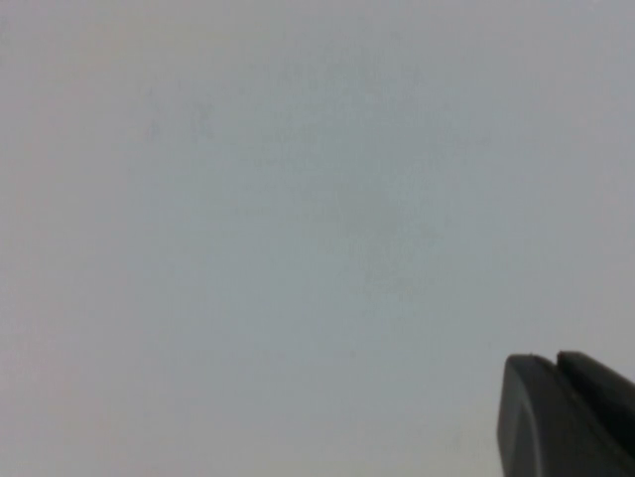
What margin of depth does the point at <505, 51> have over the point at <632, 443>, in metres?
From the camera, the point at <505, 51> is more distant than the point at <632, 443> by 0.308 m.
